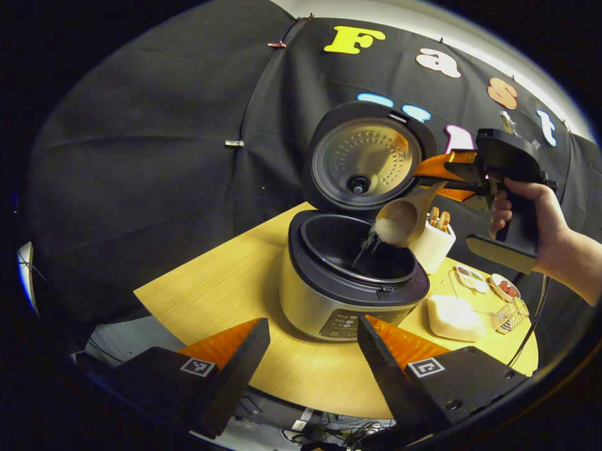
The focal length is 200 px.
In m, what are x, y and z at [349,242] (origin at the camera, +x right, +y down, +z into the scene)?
(0.102, 0.040, 0.410)

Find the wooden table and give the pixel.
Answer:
[227, 294]

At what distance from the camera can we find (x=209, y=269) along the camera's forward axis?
0.381 meters

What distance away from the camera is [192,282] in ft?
1.086

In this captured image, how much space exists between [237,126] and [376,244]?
83.8 centimetres

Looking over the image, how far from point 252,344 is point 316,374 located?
198 mm

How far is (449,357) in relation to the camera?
5.4 centimetres

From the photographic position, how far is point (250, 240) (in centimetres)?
52.1

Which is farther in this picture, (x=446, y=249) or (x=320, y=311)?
(x=446, y=249)

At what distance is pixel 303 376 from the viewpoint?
0.203 meters

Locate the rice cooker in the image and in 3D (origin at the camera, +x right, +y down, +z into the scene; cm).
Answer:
[352,285], at (6.0, 8.0, 22.1)

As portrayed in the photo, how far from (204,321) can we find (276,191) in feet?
2.511

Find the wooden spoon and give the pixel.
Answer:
(405, 219)

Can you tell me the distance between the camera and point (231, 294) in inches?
13.13

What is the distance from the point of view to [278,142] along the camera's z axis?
0.859 m

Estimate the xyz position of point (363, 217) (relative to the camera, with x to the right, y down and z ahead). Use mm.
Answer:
(131, -19, 406)

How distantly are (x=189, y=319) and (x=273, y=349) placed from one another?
0.143 meters

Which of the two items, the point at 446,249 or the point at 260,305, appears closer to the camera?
the point at 260,305

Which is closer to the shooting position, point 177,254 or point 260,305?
point 260,305

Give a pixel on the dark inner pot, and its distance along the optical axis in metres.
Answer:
(354,248), 0.412 metres

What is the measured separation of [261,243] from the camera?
0.518 metres
